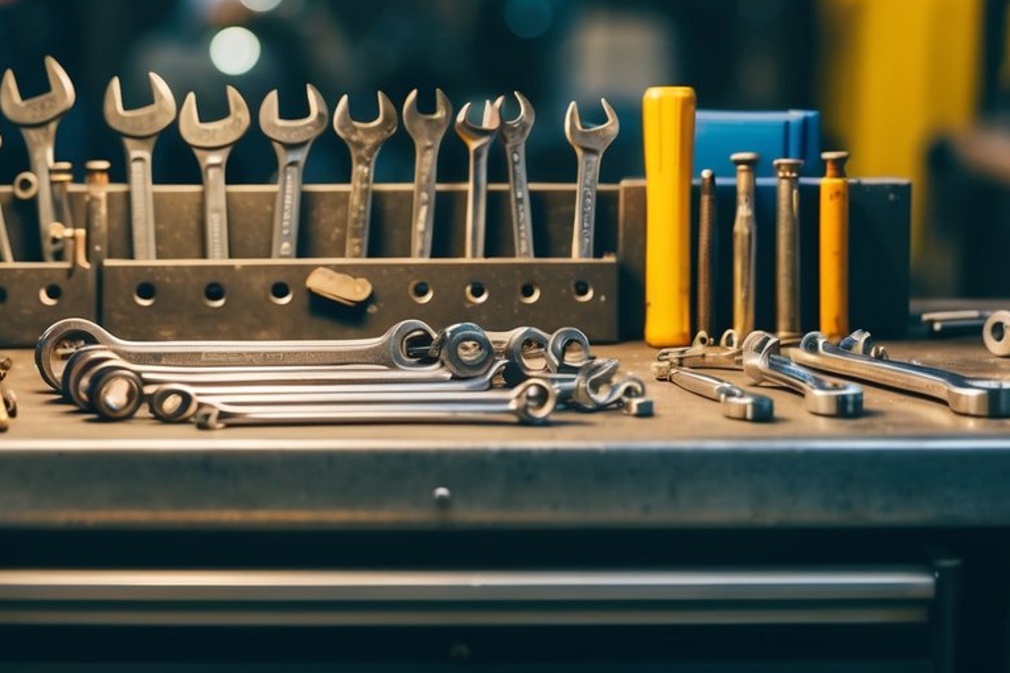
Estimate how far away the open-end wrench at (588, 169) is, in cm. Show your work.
Edge pixels: (577, 102), (586, 258)
Actual span across the view: about 14.7 cm
Span in the image = sqrt((586 - 577)^2 + (258 - 102)^2) = 156 px
Focal length: about 1700 px
Distance = focal length * actual span / span in the image = 1700 * 14.7 / 156 = 160.2 cm
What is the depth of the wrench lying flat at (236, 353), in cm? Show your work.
Edge pixels: (33, 356), (437, 332)
Actual span across the view: about 34.4 cm
Span in the image = sqrt((437 - 33)^2 + (356 - 332)^2) = 405 px
Distance = focal length * actual span / span in the image = 1700 * 34.4 / 405 = 144.4 cm
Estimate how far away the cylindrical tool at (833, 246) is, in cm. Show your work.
Edge pixels: (833, 151), (833, 343)
Actual span across the view: about 18.3 cm
Span in the image = 343 - 151 = 192 px
Distance = focal length * actual span / span in the image = 1700 * 18.3 / 192 = 162.0 cm
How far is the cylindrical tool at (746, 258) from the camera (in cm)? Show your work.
Edge pixels: (743, 151), (743, 337)
Actual span across the view: about 17.5 cm
Span in the image = 337 - 151 = 186 px
Distance = focal length * actual span / span in the image = 1700 * 17.5 / 186 = 159.9 cm
